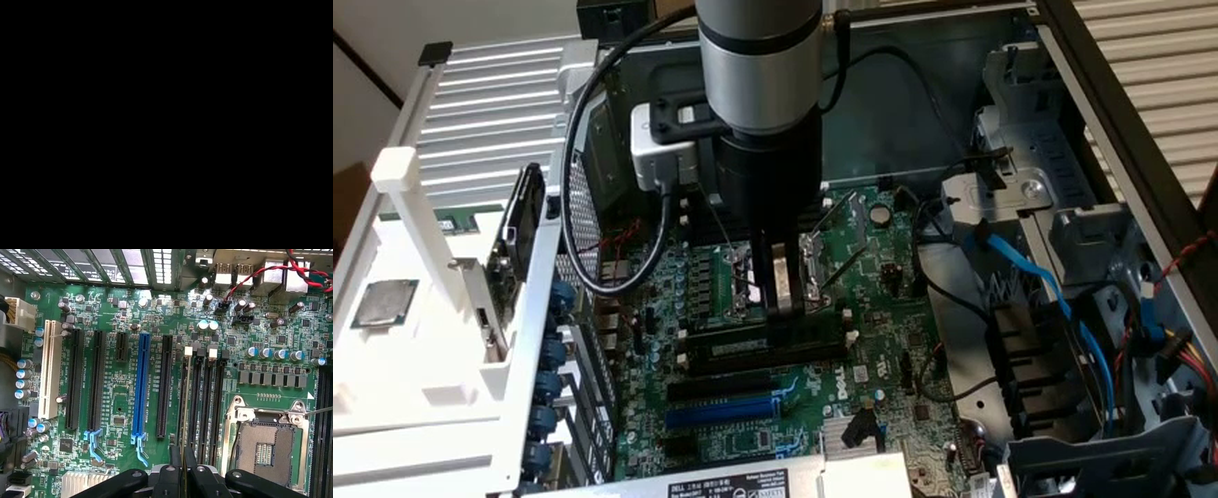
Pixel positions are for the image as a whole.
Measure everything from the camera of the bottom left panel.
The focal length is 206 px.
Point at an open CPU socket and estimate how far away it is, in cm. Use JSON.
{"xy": [268, 448], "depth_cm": 18.6}
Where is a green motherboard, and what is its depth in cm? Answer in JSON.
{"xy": [276, 332], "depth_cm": 18.7}
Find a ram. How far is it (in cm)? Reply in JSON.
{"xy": [182, 404], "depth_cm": 18.8}
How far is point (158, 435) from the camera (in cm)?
18.3
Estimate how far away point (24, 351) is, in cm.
19.0
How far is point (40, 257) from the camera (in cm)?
15.0
